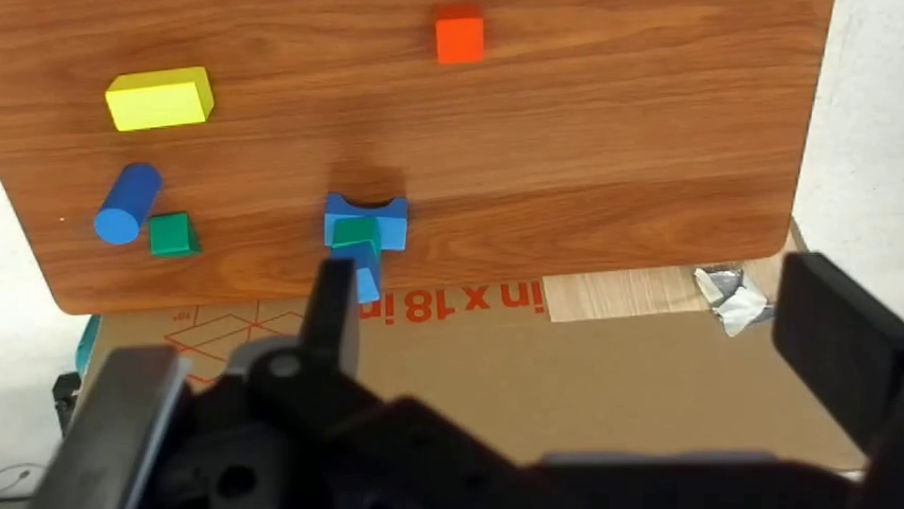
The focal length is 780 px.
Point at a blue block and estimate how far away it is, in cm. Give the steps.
Location: (131, 198)
Edge pixels: (108, 241), (149, 165)
Size in the image = √((149 - 108)² + (241 - 165)²) = 86 px
True size ≈ 6.3 cm
Depth = focal length · true size / size in the image = 780 · 6.3 / 86 = 57.1 cm
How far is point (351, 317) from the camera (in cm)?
13.9
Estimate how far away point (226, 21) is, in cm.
50.9
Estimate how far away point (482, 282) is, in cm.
63.6
